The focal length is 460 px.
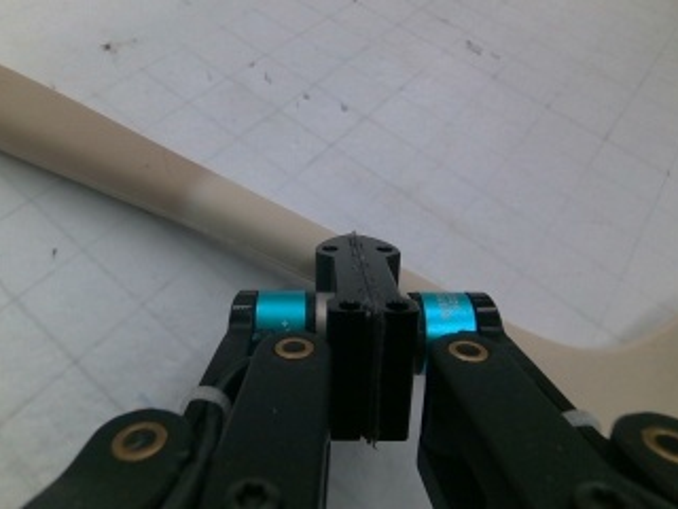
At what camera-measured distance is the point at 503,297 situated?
0.436ft

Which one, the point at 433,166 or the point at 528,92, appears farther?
the point at 528,92

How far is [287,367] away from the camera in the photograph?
64mm

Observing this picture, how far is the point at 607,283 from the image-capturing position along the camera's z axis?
0.142 metres

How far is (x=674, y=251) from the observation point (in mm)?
154

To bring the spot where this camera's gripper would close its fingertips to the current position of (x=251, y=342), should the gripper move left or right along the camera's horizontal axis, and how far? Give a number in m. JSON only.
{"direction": "left", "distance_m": 0.017}

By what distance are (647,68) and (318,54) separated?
14.8cm

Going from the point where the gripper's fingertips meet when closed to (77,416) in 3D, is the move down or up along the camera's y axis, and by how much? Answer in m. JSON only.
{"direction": "down", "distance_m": 0.028}

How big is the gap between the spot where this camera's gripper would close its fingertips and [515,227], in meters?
0.065

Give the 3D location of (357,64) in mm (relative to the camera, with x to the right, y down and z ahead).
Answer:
(7, -74, 179)

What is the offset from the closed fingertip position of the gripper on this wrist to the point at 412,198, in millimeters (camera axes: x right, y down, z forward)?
(21, -25, 33)

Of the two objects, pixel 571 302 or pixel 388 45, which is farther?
pixel 388 45

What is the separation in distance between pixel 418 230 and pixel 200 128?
7.8cm

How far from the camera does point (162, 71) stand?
0.526 feet

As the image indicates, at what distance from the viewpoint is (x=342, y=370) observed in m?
0.075

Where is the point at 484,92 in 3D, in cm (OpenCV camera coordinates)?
(5.6, -6.3, 18.3)

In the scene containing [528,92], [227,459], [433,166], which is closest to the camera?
[227,459]

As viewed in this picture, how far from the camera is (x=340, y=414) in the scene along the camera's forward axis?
0.252 feet

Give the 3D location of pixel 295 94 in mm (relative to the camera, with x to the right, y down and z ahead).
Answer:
(-16, -58, 165)

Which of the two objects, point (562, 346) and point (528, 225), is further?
point (528, 225)

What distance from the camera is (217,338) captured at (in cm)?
11.2

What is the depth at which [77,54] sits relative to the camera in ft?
0.519

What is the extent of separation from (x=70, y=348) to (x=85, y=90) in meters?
0.093

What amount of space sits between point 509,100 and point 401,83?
0.140 feet

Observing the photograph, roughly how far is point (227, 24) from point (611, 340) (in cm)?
17.4

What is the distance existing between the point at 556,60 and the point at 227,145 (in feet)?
0.491

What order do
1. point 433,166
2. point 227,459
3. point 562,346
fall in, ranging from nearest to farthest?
1. point 227,459
2. point 562,346
3. point 433,166
